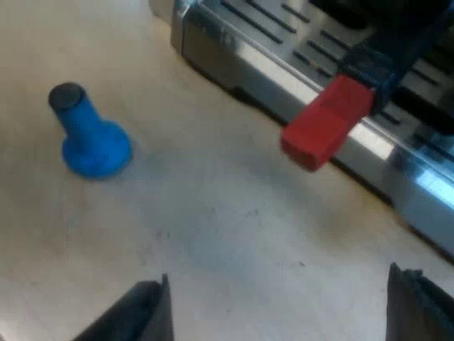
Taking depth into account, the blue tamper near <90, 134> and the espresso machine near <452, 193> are 25 cm apart.
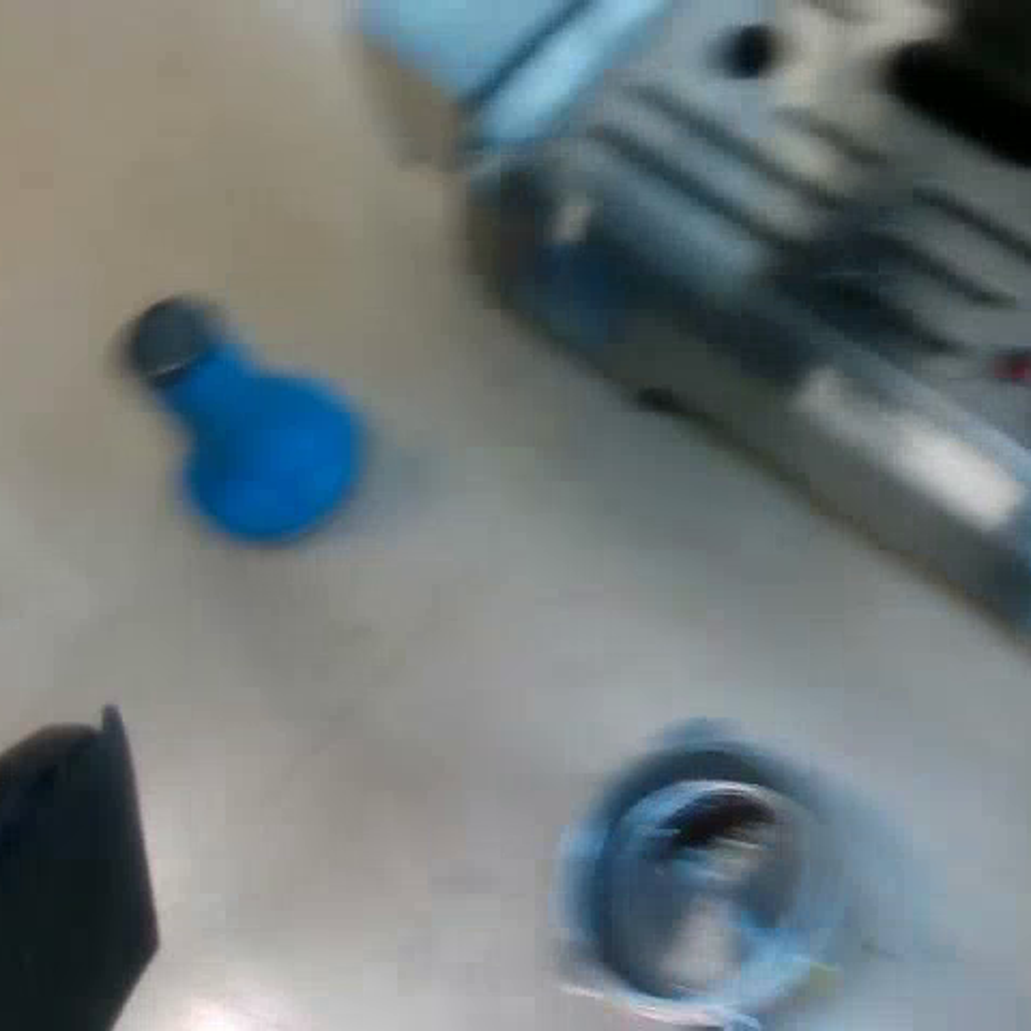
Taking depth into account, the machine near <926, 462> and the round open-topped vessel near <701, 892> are 11 cm apart.
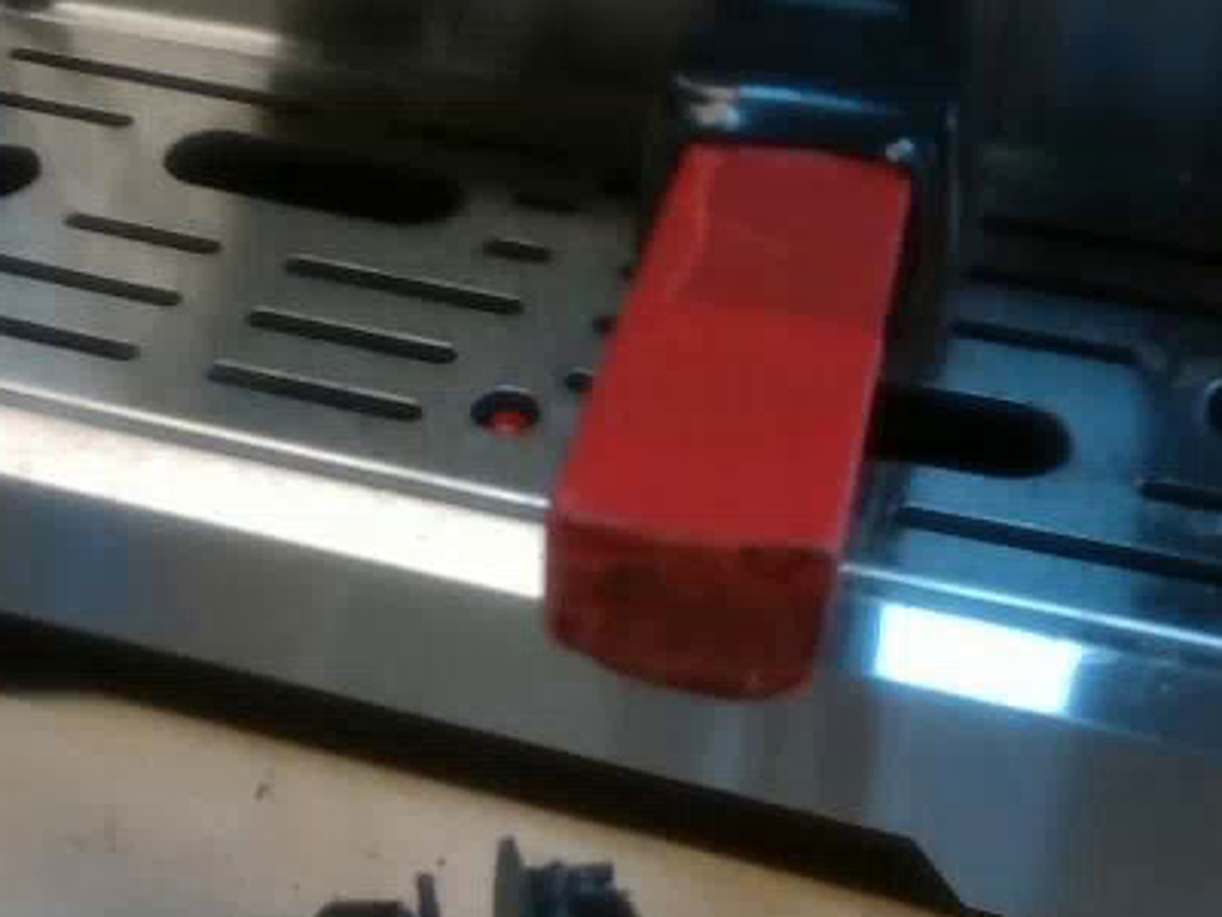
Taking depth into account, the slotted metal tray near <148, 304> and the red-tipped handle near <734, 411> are 19 cm apart.
